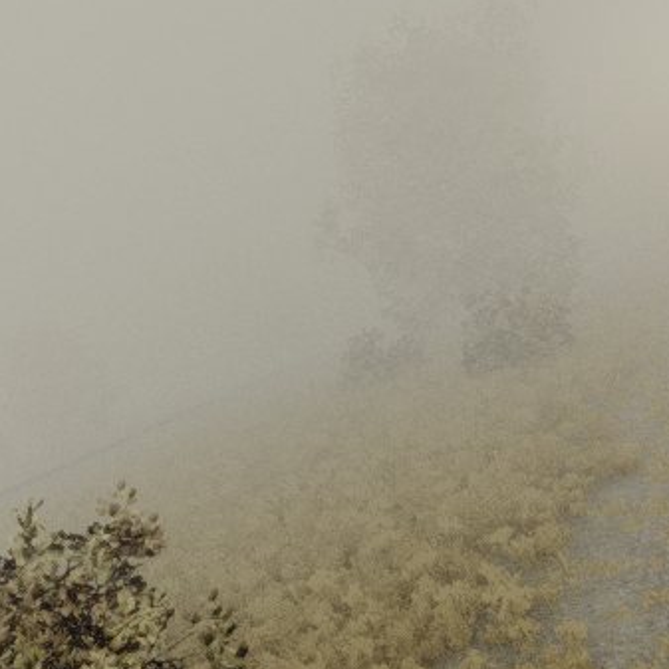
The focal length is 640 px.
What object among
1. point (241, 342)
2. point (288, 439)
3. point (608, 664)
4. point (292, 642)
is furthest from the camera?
point (241, 342)

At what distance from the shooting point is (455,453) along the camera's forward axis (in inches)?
670

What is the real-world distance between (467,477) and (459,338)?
2933cm

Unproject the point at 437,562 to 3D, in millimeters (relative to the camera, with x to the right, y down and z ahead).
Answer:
(1719, 3890, 10564)

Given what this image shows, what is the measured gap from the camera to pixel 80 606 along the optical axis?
6.47 metres

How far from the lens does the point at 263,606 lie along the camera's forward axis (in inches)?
412

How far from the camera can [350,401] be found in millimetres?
30412

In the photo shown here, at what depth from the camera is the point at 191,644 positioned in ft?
30.7

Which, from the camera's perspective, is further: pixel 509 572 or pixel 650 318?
pixel 650 318

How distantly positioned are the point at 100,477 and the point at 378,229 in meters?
22.0

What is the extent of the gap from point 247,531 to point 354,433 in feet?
26.5

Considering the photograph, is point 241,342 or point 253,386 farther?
point 241,342

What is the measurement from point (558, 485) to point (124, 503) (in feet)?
55.2

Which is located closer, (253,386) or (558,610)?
(558,610)

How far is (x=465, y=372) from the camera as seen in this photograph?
96.2 ft

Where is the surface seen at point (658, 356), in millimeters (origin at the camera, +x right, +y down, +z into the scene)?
(9595, 939, 21166)

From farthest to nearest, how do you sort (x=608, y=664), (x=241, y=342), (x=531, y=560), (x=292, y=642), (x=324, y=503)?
(x=241, y=342) > (x=324, y=503) > (x=531, y=560) > (x=292, y=642) > (x=608, y=664)
